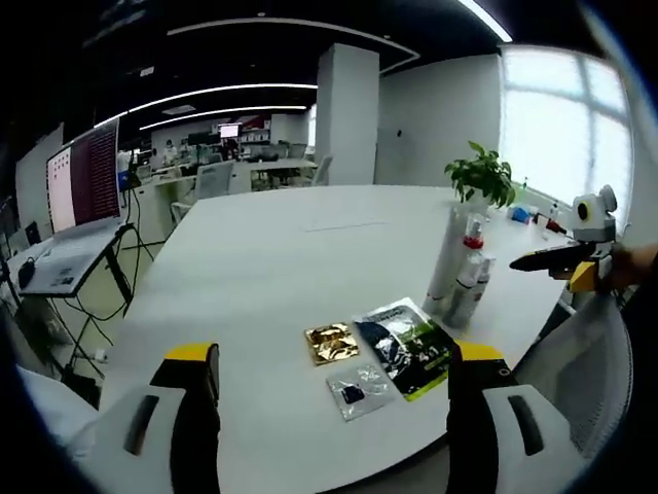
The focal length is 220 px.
> Quick one: depth of the surface at 353,156, in meters? No need to be exact. Just the number.
3.0
> Report the point-to-point distance between the surface at 353,156 and the surface at 338,192. Use meters. No need to be exact. Just the number.
2.2
> Could you estimate how far the surface at 338,192 is from the camera, in meters? No need to be exact. Just the number.
1.1
> How distant is the surface at 334,108 from the surface at 446,135, in meters? No need to be exact. Just the number.
1.6
> Checking: how far is the surface at 303,153 from my camera right now, in meters? No need to be exact. Just the number.
3.7
> In this image, which is closer: the surface at 446,135 or the surface at 395,74?
surface at 446,135
> Length of the straight line joining the surface at 405,221 and the surface at 303,153, in meters? No need to be exact. Just the number.
3.4
> Which of the surface at 405,221 and the surface at 334,108 is at the greater distance from the camera?
surface at 334,108
